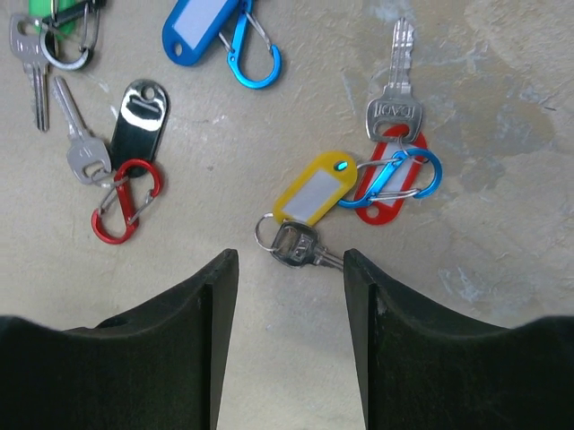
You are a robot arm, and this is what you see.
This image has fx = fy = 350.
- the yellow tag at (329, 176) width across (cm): 2
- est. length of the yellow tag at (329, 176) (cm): 4
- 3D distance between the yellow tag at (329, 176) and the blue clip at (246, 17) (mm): 78
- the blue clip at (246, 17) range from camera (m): 0.15
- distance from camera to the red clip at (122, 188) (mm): 175
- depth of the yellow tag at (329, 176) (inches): 6
